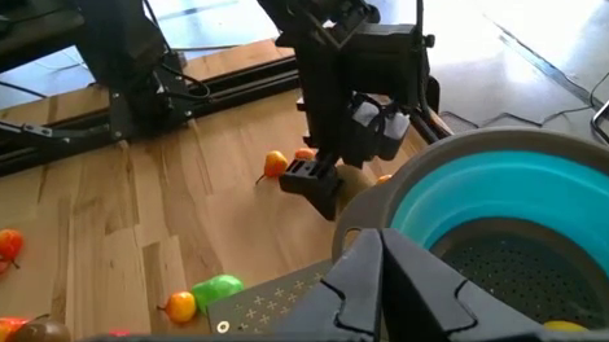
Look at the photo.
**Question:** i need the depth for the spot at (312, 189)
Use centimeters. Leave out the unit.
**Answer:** 42.3

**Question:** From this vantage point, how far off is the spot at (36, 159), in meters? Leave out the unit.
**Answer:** 0.672

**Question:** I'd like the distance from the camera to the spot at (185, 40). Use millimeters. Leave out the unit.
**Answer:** 2614

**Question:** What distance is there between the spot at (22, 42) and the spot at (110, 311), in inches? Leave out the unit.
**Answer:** 24.3

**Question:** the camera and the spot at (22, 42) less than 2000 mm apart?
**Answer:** Yep

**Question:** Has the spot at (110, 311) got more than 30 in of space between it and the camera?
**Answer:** Nope

